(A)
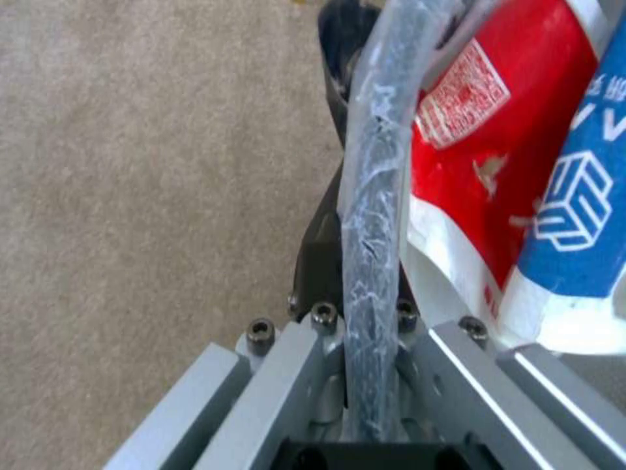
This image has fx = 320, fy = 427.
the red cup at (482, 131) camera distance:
16.0 cm
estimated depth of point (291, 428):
7.4 cm
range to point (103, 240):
39.2 cm
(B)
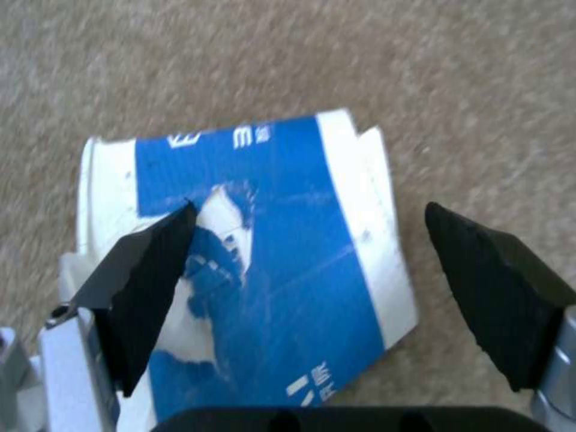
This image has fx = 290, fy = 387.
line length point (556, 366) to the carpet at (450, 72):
14.9 cm
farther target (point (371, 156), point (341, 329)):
point (371, 156)
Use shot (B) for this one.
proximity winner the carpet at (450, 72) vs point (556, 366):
point (556, 366)
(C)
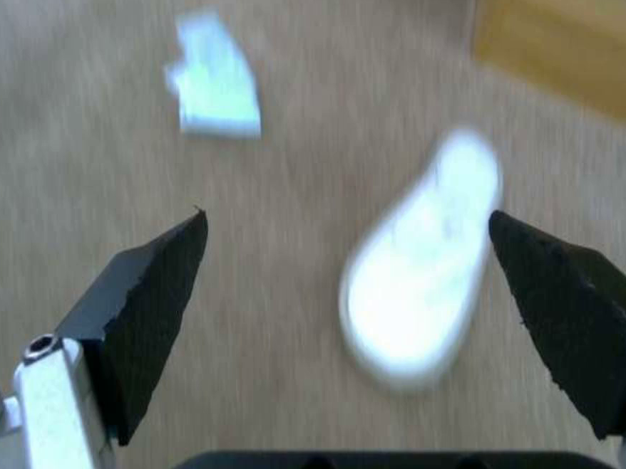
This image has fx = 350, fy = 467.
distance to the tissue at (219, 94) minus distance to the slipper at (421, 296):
7.5 cm
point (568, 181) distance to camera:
47.8 cm
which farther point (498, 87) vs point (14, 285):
point (498, 87)
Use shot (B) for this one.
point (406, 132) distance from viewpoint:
17.5 cm
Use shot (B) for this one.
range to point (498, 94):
17.6 cm
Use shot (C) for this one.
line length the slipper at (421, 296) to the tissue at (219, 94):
30.0 cm
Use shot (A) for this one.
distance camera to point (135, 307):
37.7 cm
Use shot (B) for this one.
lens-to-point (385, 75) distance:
18.3 cm
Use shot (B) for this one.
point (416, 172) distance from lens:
16.9 cm
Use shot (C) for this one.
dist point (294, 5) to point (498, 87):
33.3 cm
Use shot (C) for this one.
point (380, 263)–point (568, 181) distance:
32.5 cm
